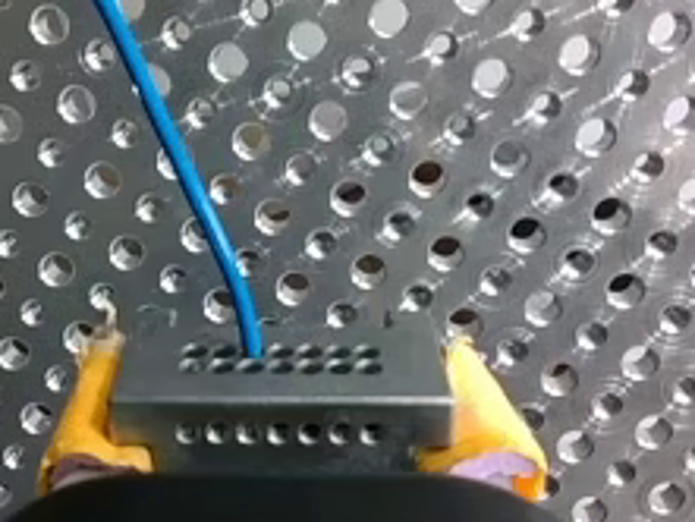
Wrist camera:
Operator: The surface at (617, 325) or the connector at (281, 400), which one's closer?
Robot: Going with the connector at (281, 400).
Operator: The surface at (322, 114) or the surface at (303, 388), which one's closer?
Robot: Going with the surface at (303, 388).
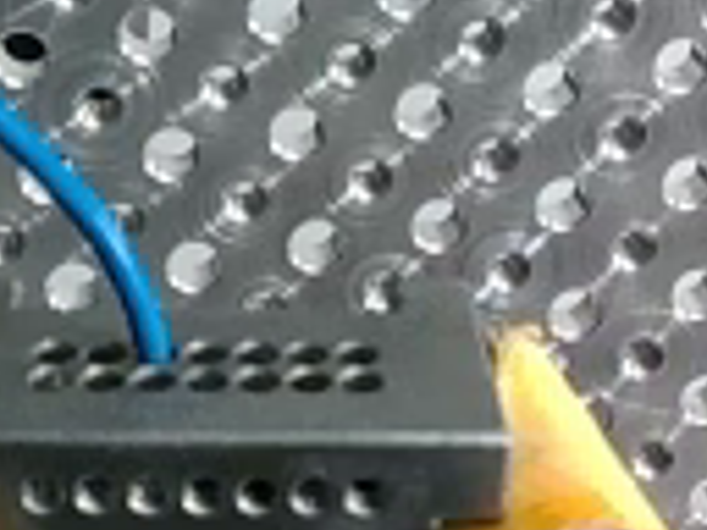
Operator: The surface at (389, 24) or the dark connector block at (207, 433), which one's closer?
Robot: Going with the dark connector block at (207, 433).
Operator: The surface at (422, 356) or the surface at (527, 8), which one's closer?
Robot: Going with the surface at (422, 356).
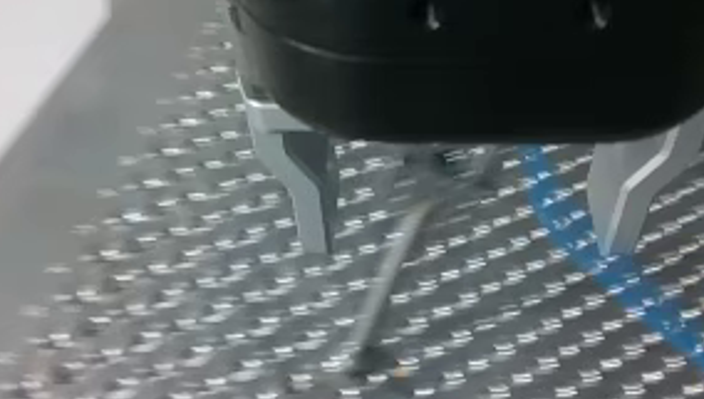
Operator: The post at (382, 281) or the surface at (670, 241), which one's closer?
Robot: Going with the post at (382, 281).
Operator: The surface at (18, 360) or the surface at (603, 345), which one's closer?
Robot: Going with the surface at (18, 360).
